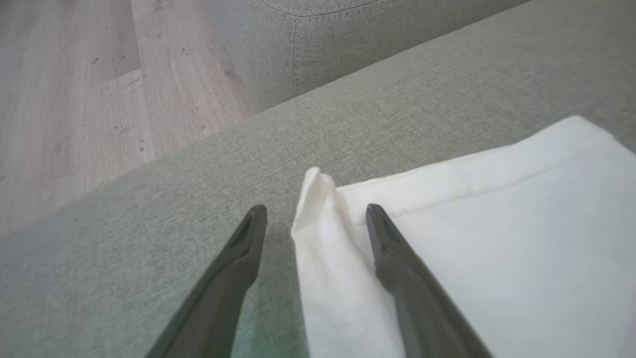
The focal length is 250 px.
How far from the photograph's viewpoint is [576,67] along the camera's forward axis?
14.0cm

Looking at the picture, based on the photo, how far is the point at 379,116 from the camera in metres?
0.142

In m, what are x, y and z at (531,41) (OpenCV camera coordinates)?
(0.137, -0.089, 0.160)

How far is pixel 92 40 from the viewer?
87.3cm

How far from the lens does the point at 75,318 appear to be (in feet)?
0.319

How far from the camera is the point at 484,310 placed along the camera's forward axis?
8.3cm

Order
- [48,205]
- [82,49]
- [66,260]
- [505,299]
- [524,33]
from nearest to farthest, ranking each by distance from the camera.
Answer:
[505,299] < [66,260] < [524,33] < [48,205] < [82,49]

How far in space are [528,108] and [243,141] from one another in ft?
0.499

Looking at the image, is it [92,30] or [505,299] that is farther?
[92,30]

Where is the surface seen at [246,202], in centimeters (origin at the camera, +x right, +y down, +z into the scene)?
(-3.4, 1.1, 12.0)

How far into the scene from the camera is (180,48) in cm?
80.3

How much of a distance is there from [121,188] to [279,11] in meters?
0.236

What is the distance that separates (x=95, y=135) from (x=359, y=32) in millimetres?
744

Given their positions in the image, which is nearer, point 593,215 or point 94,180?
point 593,215

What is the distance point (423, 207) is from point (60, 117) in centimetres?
100.4

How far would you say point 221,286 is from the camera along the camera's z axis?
0.066 meters

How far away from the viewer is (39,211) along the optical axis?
551 millimetres
